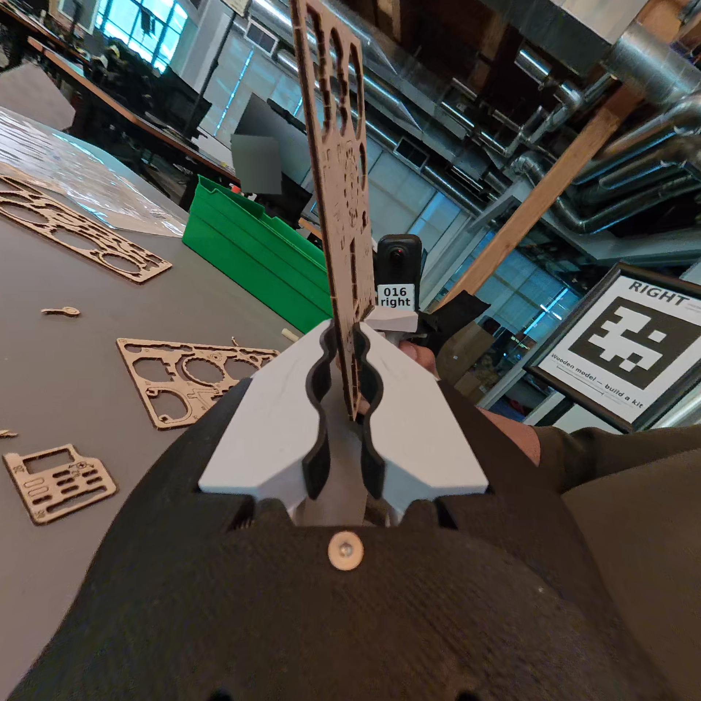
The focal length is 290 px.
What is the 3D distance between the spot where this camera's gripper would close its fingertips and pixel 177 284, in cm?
28.9

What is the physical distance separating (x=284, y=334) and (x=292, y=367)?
0.32 meters

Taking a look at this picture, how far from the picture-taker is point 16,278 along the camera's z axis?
21.1 centimetres

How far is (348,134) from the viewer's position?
0.12m

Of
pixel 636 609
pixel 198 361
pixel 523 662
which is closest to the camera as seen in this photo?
pixel 523 662

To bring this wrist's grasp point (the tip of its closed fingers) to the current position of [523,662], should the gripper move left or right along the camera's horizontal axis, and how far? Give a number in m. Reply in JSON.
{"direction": "right", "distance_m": 0.023}

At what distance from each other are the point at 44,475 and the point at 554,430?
18.33 inches

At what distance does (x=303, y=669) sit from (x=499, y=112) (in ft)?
15.74

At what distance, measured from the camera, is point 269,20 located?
4.53m

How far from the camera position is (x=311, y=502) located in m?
0.21

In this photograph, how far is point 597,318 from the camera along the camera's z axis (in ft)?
2.17

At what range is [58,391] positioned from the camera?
0.17 metres

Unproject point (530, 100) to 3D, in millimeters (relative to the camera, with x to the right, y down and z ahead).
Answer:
(2041, -2827, 3332)

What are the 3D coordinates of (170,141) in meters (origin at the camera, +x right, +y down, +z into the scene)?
(-1.161, -1.344, 1.895)

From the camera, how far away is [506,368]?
14.955 feet

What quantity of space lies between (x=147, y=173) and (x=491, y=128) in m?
4.12

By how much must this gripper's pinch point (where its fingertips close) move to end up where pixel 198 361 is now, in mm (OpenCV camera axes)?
(-134, 24, 107)

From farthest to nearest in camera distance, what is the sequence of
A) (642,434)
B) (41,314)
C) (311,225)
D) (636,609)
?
(311,225) → (642,434) → (41,314) → (636,609)

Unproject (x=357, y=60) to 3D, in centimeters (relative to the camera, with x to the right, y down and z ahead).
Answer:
(0.3, -13.2, 13.4)

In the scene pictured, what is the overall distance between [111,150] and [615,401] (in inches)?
152.68

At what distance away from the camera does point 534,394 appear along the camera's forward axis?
4.06 m

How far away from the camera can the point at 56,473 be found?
5.27 inches

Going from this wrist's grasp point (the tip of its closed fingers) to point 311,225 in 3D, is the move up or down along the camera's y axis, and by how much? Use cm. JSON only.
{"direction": "up", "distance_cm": 68.3}

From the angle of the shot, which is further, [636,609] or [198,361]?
[198,361]

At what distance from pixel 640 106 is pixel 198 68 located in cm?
606.9

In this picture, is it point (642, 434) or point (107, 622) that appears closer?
point (107, 622)

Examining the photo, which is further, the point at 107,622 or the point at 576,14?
the point at 576,14
